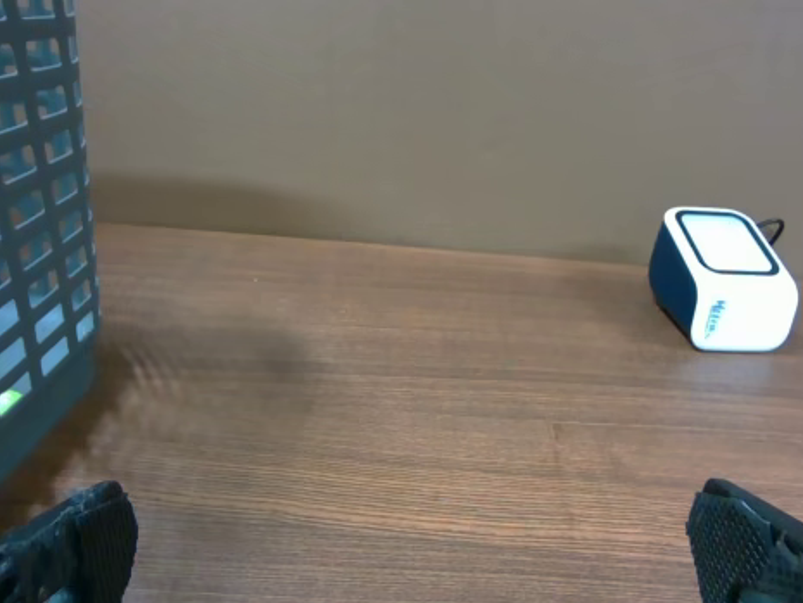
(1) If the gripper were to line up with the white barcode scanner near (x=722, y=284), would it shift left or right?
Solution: Looks like right.
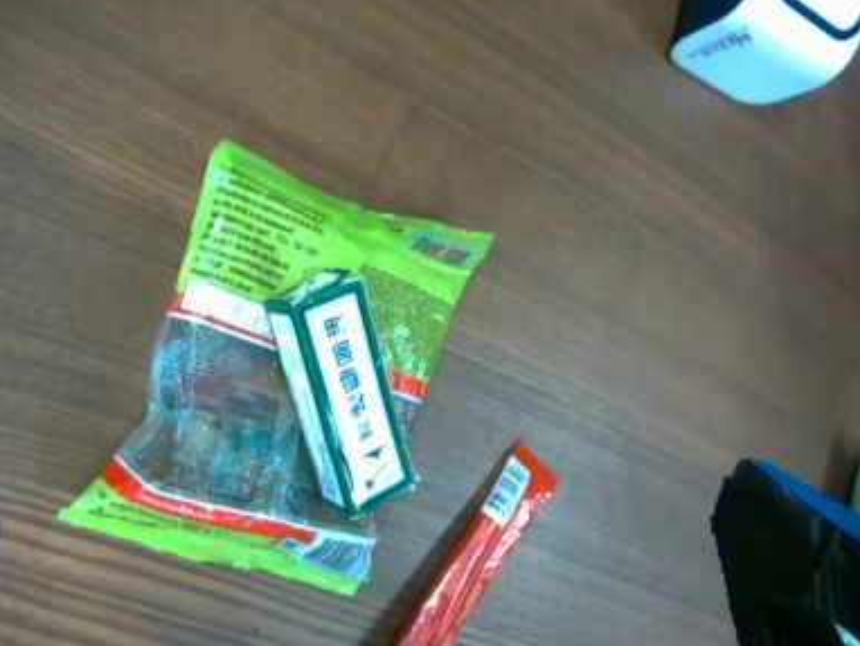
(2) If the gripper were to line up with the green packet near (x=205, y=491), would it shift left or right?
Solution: Looks like left.
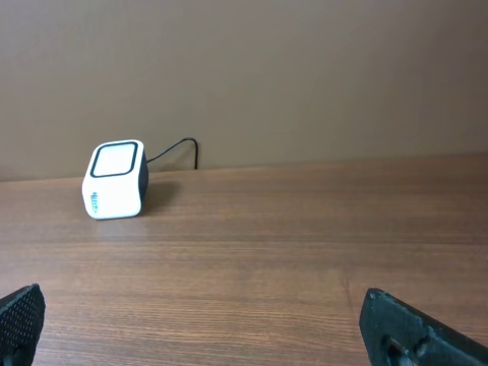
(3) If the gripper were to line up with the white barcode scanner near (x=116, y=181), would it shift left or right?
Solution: Looks like left.
